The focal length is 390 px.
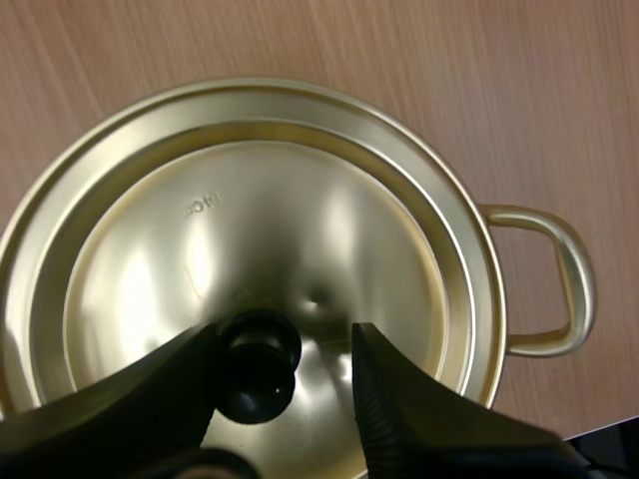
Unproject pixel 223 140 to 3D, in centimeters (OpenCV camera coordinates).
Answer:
(-3.5, -3.4, 13.3)

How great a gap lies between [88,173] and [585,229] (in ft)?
0.792

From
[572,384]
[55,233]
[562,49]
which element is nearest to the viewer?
[55,233]

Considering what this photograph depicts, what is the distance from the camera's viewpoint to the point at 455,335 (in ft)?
0.454

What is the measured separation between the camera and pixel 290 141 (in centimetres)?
13.6

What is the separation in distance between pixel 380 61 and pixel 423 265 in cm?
11.3

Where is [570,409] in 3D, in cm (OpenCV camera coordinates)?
(14.4, 10.1, 22.7)

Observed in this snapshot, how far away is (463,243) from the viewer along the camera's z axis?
0.134 m

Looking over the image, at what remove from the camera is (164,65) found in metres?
0.185

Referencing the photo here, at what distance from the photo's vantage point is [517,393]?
222mm

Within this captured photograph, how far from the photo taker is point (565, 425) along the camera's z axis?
227 mm

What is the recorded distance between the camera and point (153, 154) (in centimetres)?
12.8

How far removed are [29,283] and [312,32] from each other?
161 millimetres

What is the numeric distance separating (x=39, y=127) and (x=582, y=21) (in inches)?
11.03

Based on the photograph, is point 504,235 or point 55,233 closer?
point 55,233

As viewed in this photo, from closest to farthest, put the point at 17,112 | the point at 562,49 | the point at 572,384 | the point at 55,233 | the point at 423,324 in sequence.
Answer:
1. the point at 55,233
2. the point at 423,324
3. the point at 17,112
4. the point at 562,49
5. the point at 572,384

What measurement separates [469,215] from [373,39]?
0.370 feet

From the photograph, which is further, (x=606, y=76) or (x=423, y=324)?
(x=606, y=76)

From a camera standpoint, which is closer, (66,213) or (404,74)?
(66,213)

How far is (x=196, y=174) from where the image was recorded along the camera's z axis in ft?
0.437

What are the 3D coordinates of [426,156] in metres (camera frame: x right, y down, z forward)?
(0.034, -0.028, 0.133)

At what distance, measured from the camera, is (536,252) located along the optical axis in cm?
21.5
